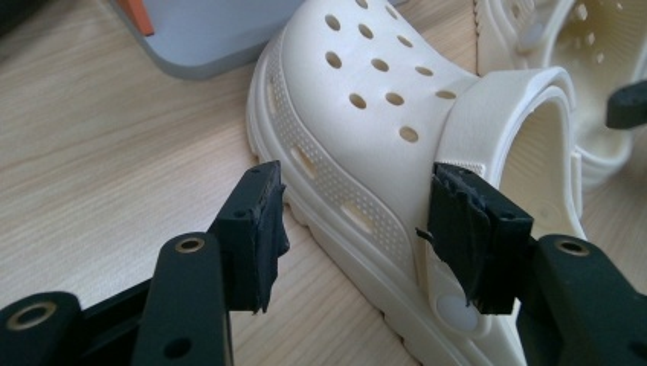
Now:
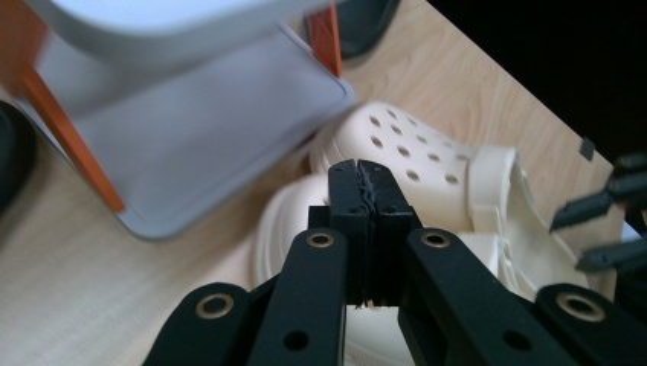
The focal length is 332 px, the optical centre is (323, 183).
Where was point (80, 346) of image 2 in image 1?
[91, 158]
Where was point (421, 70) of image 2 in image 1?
out of view
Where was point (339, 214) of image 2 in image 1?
on the gripper
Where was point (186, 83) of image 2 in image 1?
out of view
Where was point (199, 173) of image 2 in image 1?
[237, 20]
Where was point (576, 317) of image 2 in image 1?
on the gripper
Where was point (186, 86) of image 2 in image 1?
out of view
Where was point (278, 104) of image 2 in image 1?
out of view
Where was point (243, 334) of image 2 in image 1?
on the gripper
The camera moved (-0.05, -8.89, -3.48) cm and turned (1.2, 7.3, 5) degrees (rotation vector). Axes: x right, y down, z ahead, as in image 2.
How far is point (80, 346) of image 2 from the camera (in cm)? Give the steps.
Same point in image 1: (91, 158)
Lens distortion: small
Without the rotation = (91, 158) rotated by (-1.2, -7.3, -5) degrees = (21, 187)
Shift in y = 187 − 346 = -159 px
Pixels from centre = 187 − 183 = 4 px
Depth = (focal length × move down − pixels from centre × move ahead) ÷ shift = (332 × (-8.89) − 4 × (-3.48)) ÷ (-159) = (-2951.48 − (-13.92)) ÷ (-159) = -2937.56 ÷ (-159) = 18.5 cm
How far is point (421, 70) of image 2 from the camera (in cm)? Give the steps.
Same point in image 1: out of view, so can't triangulate
Estimated depth ≈ 42.6 cm
